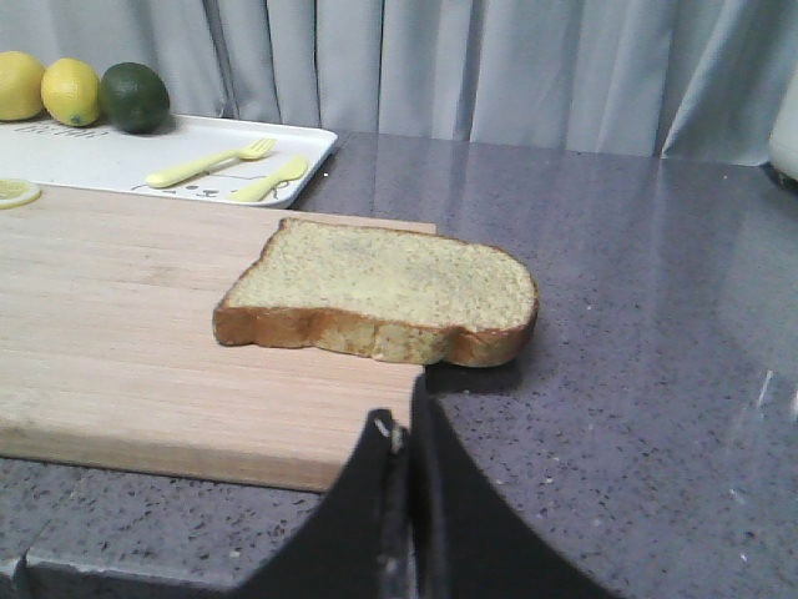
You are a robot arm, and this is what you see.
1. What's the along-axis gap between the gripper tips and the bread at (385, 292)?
0.167 m
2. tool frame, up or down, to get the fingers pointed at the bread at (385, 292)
down
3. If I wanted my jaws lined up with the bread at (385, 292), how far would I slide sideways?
left by 0.009 m
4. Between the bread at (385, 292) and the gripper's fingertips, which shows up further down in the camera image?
the gripper's fingertips
